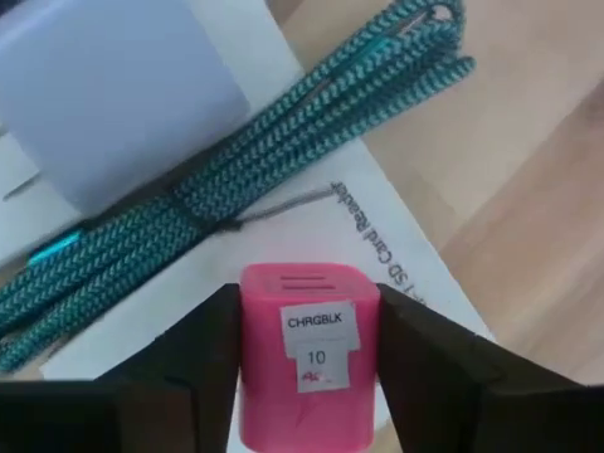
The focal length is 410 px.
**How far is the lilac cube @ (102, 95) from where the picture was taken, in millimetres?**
Around 80 millimetres.

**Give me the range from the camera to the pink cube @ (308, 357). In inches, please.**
The depth is 3.6 inches.

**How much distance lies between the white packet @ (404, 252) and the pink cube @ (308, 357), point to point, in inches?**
1.9 inches or so.

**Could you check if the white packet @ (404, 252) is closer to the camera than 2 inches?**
no

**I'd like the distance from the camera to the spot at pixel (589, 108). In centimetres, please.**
Approximately 14.2 centimetres.

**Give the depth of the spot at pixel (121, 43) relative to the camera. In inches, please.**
Approximately 3.1 inches.

